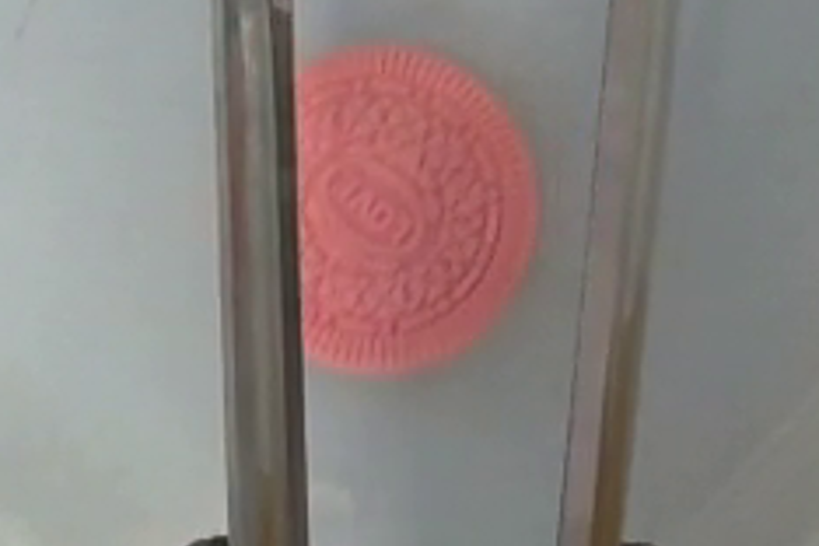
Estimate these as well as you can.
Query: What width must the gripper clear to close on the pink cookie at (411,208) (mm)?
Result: Approx. 34 millimetres
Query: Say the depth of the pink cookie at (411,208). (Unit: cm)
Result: Approx. 19.1 centimetres
